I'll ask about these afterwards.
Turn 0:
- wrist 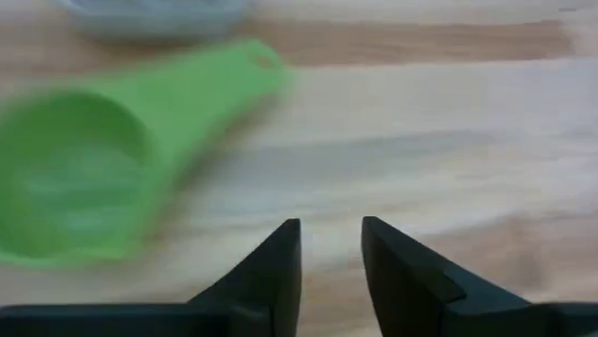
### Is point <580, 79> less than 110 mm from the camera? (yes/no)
no

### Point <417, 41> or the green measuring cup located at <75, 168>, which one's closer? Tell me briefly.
The green measuring cup located at <75, 168>, it seems.

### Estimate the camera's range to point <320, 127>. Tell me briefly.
About 197 mm from the camera.

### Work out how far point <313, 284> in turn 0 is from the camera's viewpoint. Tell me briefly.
Roughly 173 mm from the viewpoint.

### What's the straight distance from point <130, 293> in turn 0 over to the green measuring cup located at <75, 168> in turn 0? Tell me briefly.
~58 mm

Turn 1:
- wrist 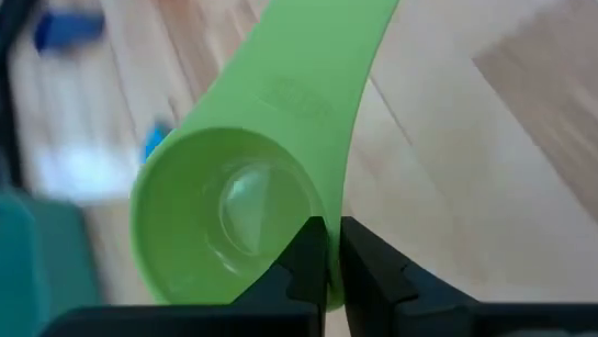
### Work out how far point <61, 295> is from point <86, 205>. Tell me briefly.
approx 97 mm

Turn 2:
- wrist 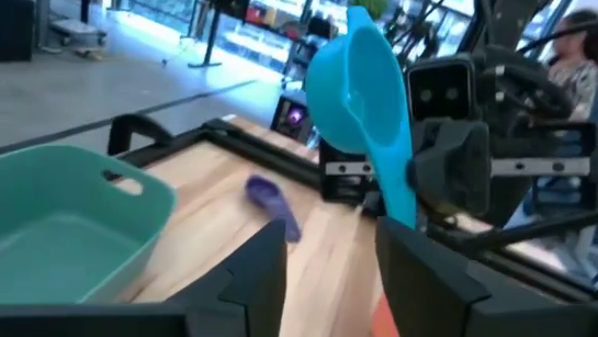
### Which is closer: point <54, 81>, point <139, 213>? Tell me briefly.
Closer: point <139, 213>

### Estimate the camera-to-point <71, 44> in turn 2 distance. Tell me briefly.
That's 3369 mm.

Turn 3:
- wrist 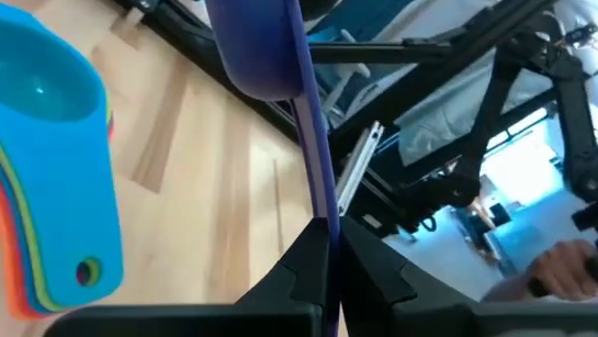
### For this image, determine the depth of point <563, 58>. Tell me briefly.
Looks like 611 mm.

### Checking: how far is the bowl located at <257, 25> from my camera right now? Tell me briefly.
Around 80 mm.

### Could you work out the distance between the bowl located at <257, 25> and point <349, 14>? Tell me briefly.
Roughly 3471 mm in a straight line.

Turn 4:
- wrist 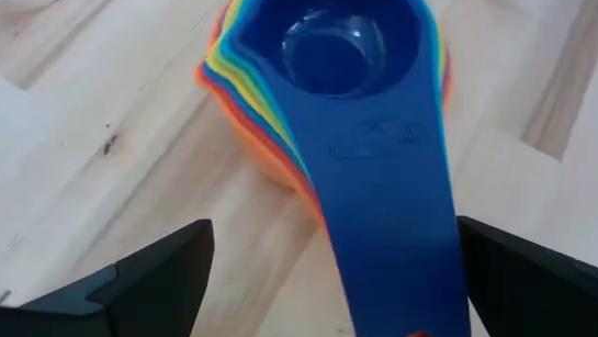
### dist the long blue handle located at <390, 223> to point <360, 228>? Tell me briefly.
~8 mm

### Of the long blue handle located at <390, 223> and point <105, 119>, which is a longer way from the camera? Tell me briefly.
Looks like point <105, 119>.

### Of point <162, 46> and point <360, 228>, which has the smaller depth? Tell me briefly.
The closer one is point <360, 228>.

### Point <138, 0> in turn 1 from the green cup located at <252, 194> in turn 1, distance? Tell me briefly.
Estimated: 304 mm.

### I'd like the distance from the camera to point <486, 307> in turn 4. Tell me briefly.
Approximately 89 mm.

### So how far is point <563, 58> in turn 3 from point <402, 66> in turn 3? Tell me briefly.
About 327 mm.

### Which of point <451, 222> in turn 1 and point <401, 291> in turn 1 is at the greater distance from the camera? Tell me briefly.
Point <451, 222> in turn 1 is further away.

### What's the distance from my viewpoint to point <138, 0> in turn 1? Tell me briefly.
It's 340 mm away.

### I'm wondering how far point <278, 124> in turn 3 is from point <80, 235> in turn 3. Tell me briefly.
I get 366 mm.

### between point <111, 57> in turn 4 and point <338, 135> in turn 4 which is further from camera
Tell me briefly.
Point <111, 57> in turn 4 sits farther back.

